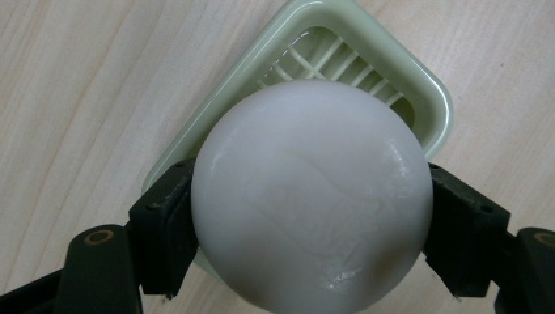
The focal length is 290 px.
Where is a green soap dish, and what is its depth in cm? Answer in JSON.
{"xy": [322, 41], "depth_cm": 13.3}
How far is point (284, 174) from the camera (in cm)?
7.0
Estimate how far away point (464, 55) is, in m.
0.141
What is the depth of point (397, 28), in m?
0.139
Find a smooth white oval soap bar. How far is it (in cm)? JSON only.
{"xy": [313, 181], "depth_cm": 6.9}
